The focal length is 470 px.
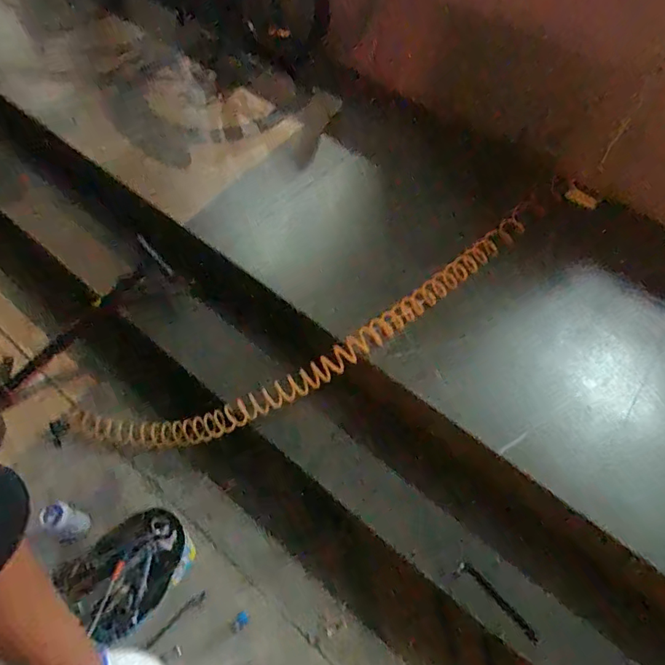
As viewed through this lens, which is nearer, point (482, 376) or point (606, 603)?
point (606, 603)

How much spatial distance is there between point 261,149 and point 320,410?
3.135 feet

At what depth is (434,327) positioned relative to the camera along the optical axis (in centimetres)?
145.6

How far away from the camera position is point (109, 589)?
113.6 centimetres

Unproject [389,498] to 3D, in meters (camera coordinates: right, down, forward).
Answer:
(0.156, 0.456, 1.298)

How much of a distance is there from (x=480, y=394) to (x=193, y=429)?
850 mm

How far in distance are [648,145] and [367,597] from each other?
1430 mm

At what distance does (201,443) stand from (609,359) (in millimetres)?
1187

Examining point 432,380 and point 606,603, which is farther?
point 432,380

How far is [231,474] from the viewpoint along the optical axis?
1356 millimetres

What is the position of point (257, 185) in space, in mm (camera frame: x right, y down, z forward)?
(-271, -529, 1672)

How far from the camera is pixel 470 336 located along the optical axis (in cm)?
144.2

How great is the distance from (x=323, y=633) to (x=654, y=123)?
1595 millimetres

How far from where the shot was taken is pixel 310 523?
4.323 ft

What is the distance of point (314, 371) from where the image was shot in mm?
1305

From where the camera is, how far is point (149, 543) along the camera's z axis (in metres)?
1.215

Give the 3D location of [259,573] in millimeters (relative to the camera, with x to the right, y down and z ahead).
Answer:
(-196, 647, 1273)

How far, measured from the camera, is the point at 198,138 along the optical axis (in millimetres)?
1754

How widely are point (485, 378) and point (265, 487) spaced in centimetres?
72.3

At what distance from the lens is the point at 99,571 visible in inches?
45.52

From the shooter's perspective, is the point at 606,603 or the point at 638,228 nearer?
the point at 606,603
